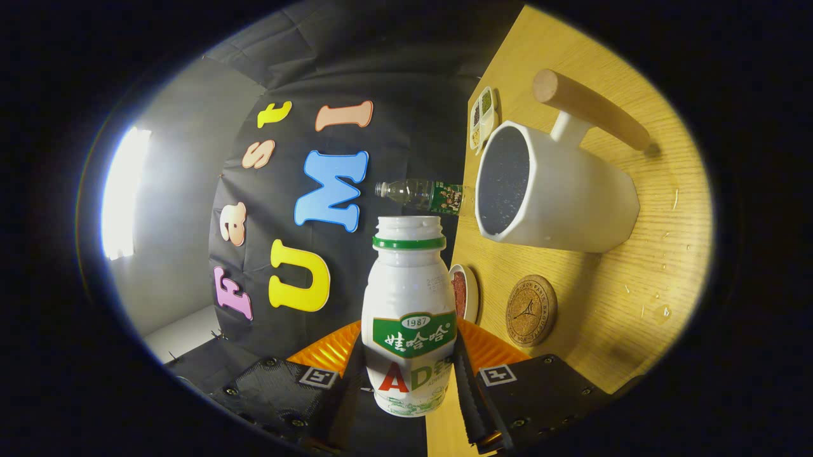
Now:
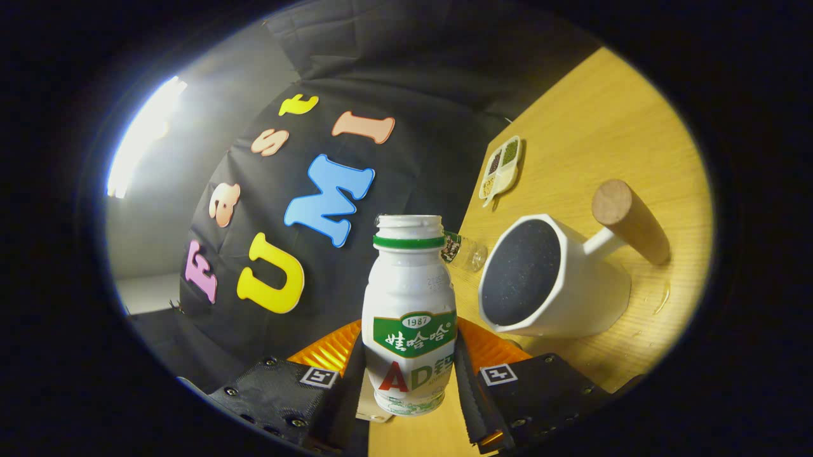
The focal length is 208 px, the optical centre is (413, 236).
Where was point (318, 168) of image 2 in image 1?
[313, 164]
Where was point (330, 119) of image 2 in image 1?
[309, 117]
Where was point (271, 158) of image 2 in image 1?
[265, 168]
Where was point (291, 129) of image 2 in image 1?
[275, 136]
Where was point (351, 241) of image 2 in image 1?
[363, 223]
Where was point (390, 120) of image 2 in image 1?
[367, 103]
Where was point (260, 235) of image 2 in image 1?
[277, 241]
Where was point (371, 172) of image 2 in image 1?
[364, 154]
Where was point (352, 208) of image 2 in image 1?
[355, 192]
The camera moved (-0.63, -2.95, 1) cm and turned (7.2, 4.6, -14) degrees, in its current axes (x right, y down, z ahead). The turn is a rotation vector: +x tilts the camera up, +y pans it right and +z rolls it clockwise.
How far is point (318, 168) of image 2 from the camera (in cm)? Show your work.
In image 1: (313, 164)
Lens distortion: too large to triangulate
Depth ~ 78.0 cm
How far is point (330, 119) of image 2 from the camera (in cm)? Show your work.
In image 1: (309, 117)
Lens distortion: too large to triangulate
Depth ~ 80.9 cm
